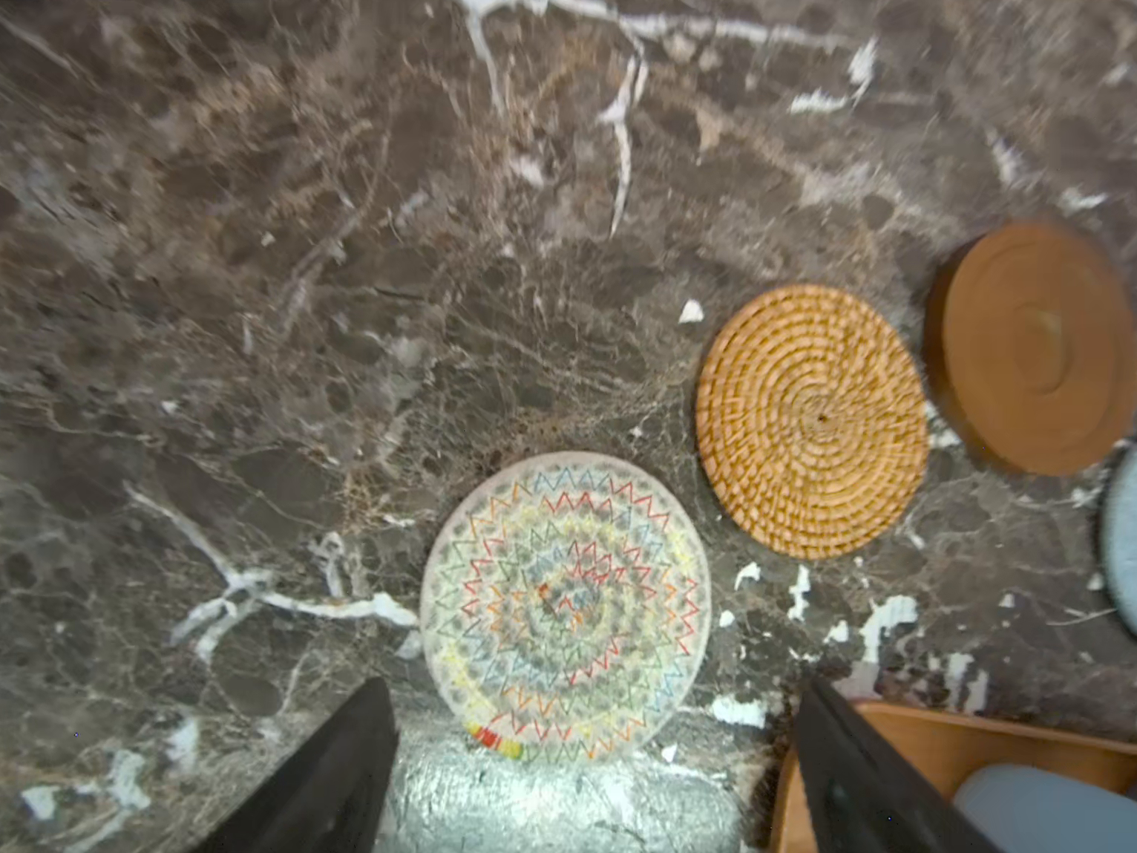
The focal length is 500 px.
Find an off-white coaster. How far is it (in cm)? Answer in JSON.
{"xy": [565, 609], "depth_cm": 18.4}
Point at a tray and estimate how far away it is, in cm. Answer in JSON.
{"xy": [914, 732], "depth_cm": 20.8}
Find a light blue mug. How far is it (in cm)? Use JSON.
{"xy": [1053, 821], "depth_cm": 18.0}
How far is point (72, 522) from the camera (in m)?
0.158
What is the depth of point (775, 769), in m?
0.199
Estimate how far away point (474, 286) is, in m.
0.186
